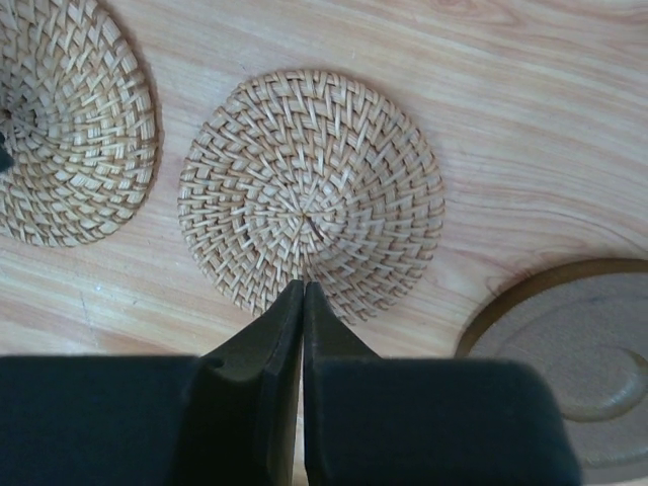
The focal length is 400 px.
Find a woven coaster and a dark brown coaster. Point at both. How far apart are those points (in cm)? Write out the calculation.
Woven coaster: at (311, 182), depth ≈ 14.0 cm
Dark brown coaster: at (574, 321), depth ≈ 14.6 cm
Offset across the image ≈ 11.1 cm
Depth offset = 14.6 - 14.0 = 0.6 cm
Total distance = sqrt(offset across the image^2 + depth offset^2) = sqrt(11.1^2 + 0.6^2) = 11.1 cm
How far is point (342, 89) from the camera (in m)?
0.126
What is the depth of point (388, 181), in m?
0.136
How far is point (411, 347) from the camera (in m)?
0.170
